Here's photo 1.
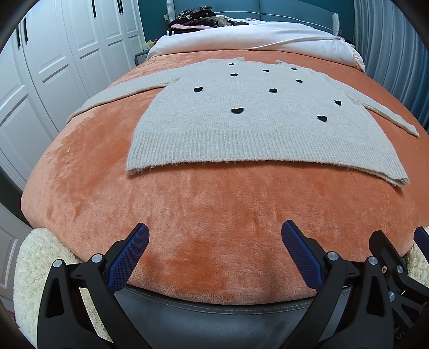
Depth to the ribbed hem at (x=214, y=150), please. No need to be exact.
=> The camera is 195 mm from the ribbed hem at (x=214, y=150).
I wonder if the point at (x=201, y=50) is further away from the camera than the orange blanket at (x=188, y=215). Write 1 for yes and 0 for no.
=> 1
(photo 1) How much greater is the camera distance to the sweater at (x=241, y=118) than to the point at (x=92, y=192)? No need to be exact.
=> 60 mm behind.
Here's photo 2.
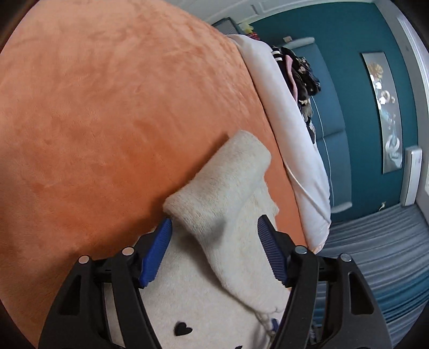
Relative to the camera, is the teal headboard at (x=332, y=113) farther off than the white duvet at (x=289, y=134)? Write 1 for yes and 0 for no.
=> 1
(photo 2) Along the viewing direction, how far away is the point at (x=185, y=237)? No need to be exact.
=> Close to 141 mm.
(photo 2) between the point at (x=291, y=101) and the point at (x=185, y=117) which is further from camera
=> The point at (x=291, y=101) is further.
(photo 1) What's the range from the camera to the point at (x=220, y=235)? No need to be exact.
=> 140 mm, roughly.
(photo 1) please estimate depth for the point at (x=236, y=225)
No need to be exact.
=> Roughly 146 mm from the viewpoint.
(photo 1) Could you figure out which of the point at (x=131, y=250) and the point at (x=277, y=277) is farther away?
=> The farther one is the point at (x=277, y=277).
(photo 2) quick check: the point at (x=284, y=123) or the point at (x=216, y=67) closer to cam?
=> Looks like the point at (x=216, y=67).
